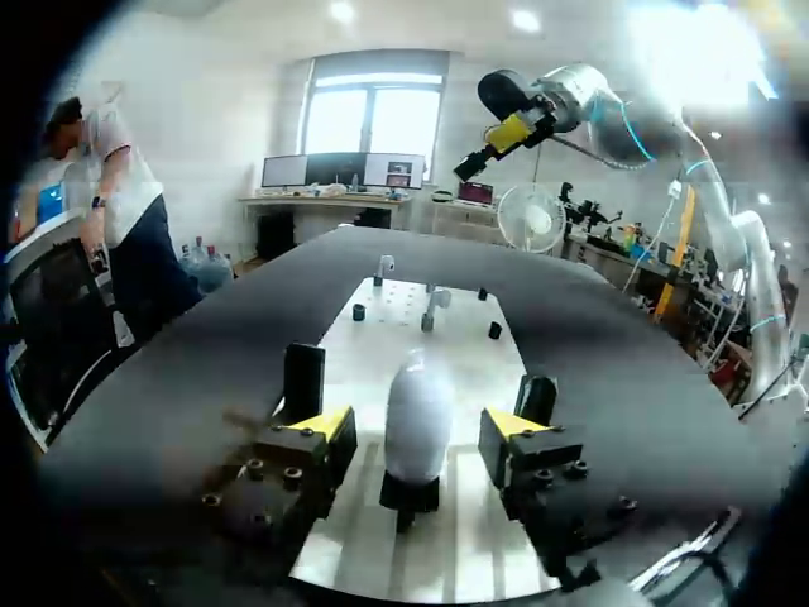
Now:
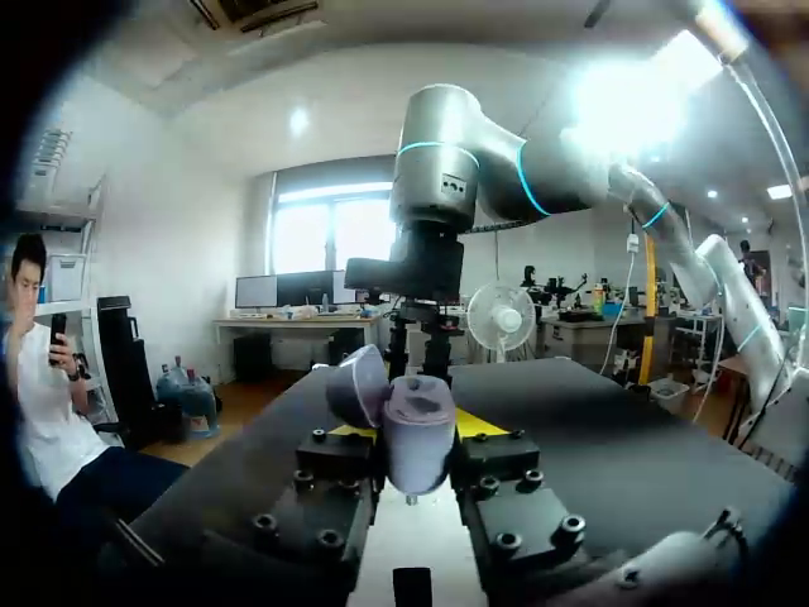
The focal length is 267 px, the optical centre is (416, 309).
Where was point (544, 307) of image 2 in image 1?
[574, 226]
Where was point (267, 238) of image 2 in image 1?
[300, 120]
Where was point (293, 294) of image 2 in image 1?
[323, 173]
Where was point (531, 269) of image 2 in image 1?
[569, 187]
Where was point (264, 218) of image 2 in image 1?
[299, 101]
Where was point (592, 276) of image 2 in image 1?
[627, 214]
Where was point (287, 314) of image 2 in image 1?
[315, 192]
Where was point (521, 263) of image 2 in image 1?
[560, 178]
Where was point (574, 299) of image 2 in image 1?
[605, 230]
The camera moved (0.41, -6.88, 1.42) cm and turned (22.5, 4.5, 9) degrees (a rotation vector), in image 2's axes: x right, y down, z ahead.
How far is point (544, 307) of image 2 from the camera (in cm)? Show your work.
In image 1: (574, 226)
Lens distortion: too large to triangulate
Estimated depth: about 177.3 cm
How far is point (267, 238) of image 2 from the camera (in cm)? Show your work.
In image 1: (300, 120)
Lens distortion: too large to triangulate
Estimated depth: about 281.9 cm
